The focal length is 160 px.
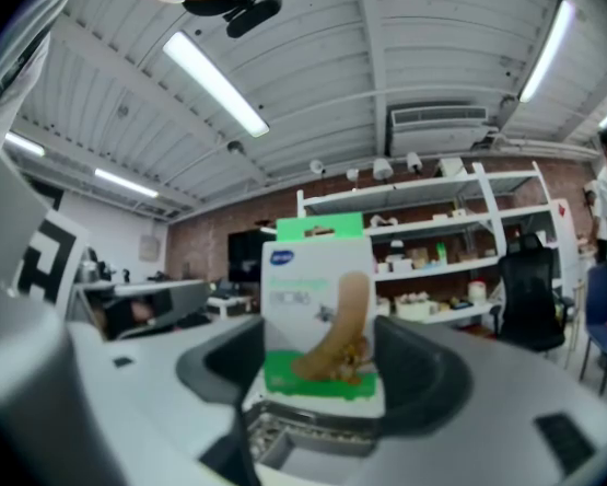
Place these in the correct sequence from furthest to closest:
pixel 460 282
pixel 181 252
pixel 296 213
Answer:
pixel 181 252 → pixel 296 213 → pixel 460 282

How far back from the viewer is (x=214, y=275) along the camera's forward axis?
309.8cm

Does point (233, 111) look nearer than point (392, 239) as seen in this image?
Yes

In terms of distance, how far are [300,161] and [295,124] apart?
0.781 meters

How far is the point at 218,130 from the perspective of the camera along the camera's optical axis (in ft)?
5.897

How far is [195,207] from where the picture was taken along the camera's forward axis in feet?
11.768

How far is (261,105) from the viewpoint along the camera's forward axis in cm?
150.4

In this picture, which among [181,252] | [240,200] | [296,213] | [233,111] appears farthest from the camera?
[181,252]

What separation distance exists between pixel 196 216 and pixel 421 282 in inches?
184.43

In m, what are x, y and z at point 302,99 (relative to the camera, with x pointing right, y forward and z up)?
(-0.038, 1.446, 1.573)

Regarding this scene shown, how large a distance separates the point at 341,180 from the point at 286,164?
3.349 feet

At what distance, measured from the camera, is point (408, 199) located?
1.702 m

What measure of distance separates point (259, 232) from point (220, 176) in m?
1.638

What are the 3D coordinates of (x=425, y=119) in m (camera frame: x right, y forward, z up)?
(1.338, 1.262, 1.366)

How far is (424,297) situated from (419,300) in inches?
2.26

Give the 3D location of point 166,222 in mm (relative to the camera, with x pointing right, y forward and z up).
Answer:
(-4045, 4117, 557)

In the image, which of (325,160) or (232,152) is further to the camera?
(325,160)

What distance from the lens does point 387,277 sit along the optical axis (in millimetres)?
1337

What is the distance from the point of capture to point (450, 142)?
1468mm

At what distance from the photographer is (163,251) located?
4.176 metres

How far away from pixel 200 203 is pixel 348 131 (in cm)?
366.2

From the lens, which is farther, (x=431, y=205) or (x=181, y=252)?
(x=181, y=252)

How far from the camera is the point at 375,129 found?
1699 millimetres
